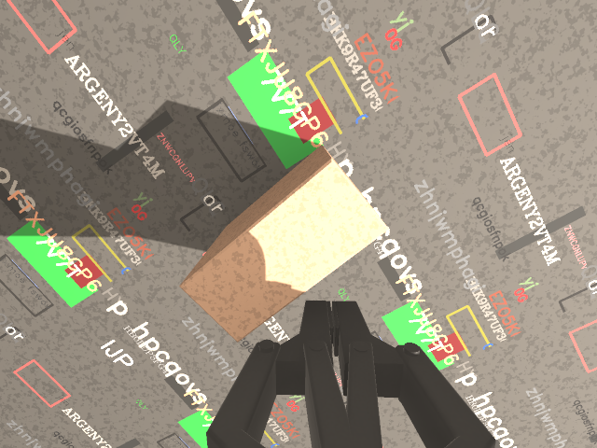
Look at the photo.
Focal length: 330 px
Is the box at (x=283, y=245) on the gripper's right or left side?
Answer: left
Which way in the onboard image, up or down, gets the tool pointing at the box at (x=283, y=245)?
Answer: up
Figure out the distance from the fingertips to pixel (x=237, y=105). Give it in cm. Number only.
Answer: 11.0
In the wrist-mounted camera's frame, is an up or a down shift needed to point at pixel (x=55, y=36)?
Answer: up
